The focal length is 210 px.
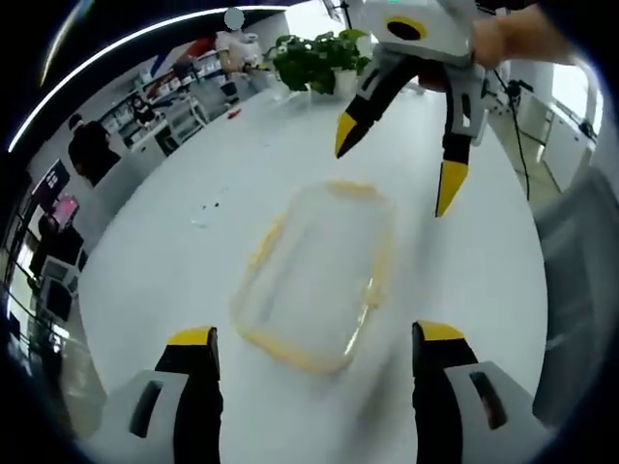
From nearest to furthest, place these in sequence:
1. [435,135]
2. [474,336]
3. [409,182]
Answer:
[474,336], [409,182], [435,135]

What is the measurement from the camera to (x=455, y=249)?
0.22 metres

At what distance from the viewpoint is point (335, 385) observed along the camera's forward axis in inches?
6.29

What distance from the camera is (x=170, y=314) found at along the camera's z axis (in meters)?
0.24

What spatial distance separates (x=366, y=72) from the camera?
0.493ft

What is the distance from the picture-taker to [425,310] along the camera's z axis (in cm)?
18.6

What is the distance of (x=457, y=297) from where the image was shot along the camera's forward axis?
7.23 inches

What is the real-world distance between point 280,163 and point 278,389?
389mm

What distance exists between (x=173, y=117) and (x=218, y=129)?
1992 millimetres

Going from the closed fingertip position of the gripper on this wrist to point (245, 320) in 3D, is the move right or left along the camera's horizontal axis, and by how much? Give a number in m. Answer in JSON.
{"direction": "left", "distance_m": 0.079}

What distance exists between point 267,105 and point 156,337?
2.915 ft

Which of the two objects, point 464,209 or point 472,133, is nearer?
point 472,133

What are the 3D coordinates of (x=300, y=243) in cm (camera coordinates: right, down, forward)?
(-1.8, 1.3, 27.3)

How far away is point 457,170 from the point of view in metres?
0.12

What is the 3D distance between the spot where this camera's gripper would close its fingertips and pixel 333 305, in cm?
9.6

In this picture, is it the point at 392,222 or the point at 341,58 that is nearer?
the point at 392,222

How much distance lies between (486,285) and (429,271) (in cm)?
8.3

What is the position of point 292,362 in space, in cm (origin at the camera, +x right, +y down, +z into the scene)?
(-2.2, 13.3, 18.1)

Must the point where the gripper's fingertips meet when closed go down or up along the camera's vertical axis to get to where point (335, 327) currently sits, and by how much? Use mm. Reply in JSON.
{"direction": "down", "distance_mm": 48}

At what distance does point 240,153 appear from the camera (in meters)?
0.49

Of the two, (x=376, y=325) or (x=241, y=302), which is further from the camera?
(x=241, y=302)

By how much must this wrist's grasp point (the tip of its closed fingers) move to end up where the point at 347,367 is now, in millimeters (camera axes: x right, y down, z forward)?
(36, 82, 44)

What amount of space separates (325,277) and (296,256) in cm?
4.9

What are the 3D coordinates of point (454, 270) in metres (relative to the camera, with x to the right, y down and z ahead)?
(0.169, 0.045, 0.204)

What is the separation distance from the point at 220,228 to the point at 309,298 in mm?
200

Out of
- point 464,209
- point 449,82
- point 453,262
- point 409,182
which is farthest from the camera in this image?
point 409,182

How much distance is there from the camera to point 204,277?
26.7cm
